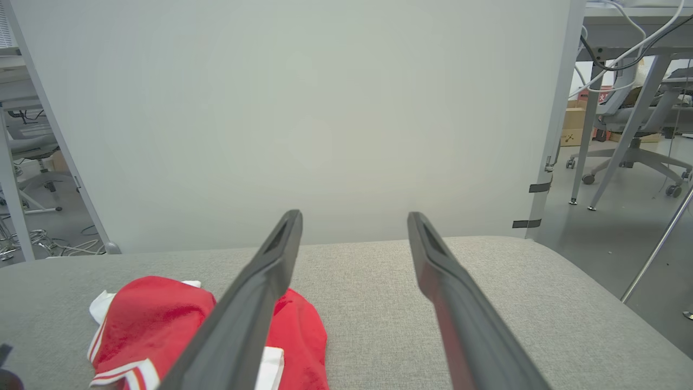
the garment @ x=146, y=319-point x=398, y=115 closer to camera: The garment @ x=146, y=319
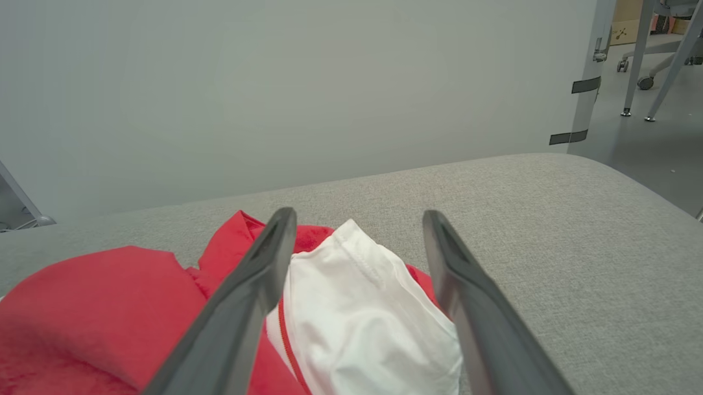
point x=526, y=74-point x=379, y=302 closer to camera: Point x=379, y=302
